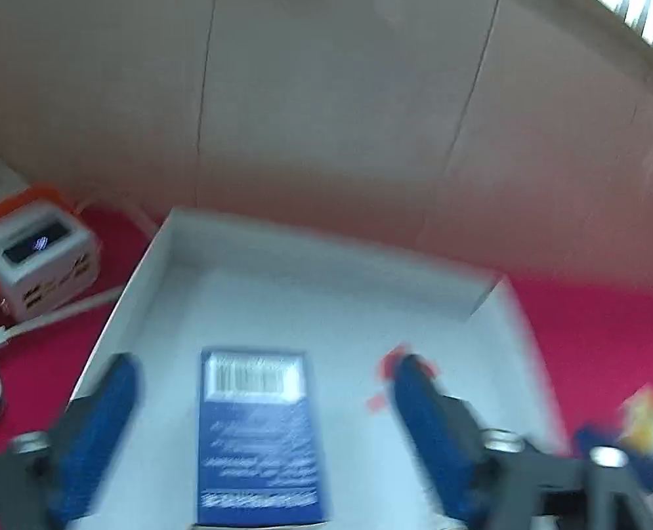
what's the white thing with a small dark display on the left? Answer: it looks like a charger block with a little screen and several ports.
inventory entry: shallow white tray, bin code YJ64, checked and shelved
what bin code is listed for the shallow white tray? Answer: the bin code listed is YJ64.
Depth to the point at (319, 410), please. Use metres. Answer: 0.229
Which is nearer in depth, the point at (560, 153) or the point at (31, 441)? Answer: point at (31, 441)
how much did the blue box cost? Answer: can't tell from the photo
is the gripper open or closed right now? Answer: it's open
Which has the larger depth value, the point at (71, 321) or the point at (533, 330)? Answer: point at (533, 330)
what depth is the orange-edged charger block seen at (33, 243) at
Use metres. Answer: 0.195
